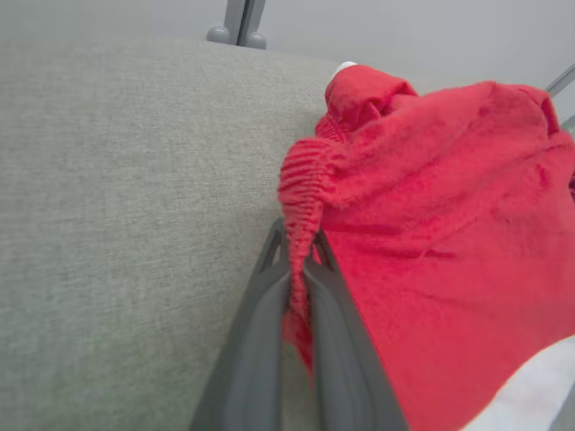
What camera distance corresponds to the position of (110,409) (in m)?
0.101

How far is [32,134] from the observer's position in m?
0.148

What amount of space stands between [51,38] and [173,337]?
22.5 centimetres

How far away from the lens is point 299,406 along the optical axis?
0.112 m

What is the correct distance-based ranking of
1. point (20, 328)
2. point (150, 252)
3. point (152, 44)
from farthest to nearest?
1. point (152, 44)
2. point (150, 252)
3. point (20, 328)

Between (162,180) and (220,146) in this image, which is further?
(220,146)

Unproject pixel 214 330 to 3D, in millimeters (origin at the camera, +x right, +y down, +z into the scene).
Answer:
(-30, 47, 124)

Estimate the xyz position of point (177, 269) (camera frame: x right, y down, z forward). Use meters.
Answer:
(-0.048, 0.024, 0.132)

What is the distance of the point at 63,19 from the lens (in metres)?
0.422

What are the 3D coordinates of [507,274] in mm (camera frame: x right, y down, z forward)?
(129, 35, 163)

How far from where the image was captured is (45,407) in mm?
96

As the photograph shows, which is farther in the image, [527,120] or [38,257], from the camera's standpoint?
[527,120]

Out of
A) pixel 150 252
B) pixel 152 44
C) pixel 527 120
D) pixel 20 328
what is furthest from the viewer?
pixel 152 44

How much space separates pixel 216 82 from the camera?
0.726 ft

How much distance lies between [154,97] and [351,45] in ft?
1.797

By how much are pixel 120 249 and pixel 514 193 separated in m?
0.216

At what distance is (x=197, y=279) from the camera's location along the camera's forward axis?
0.435ft

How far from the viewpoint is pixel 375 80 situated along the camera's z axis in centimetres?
17.1

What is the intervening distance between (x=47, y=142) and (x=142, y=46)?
12.3 cm

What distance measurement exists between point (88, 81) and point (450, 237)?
9.33 inches

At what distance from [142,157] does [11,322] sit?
3.56 inches

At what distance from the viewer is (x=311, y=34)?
1.837 feet
